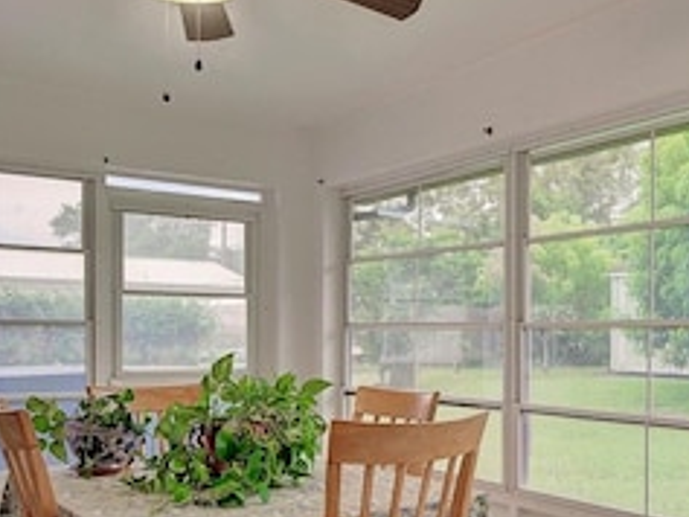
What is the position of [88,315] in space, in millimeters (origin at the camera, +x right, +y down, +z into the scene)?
(-1448, 372, 5454)

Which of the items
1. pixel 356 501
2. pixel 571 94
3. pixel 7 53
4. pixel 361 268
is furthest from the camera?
pixel 361 268

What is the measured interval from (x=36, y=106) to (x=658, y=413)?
3.92 metres

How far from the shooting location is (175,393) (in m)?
3.51

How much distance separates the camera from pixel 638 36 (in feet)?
11.1

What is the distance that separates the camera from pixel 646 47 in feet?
11.0

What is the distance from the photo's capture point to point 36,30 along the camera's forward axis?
4.42 meters

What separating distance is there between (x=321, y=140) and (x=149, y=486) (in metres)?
3.88

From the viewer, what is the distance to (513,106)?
13.6 ft

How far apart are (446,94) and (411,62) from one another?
28cm

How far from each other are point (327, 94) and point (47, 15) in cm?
154

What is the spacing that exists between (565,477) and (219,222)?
10.2 ft

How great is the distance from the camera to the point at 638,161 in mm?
3563

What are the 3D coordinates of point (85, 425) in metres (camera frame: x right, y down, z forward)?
(-0.76, 0.53, 2.78)

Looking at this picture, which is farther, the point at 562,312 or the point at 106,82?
the point at 106,82

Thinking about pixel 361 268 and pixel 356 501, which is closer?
pixel 356 501

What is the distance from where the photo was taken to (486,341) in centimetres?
444

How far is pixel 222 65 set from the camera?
474 cm

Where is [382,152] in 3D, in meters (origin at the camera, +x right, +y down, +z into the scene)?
(0.29, -0.64, 5.24)

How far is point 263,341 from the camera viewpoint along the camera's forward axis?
5928mm

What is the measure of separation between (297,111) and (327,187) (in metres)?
0.58

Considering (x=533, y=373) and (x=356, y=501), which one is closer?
(x=356, y=501)

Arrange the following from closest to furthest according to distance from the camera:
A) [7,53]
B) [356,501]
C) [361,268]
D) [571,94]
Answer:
[356,501]
[571,94]
[7,53]
[361,268]
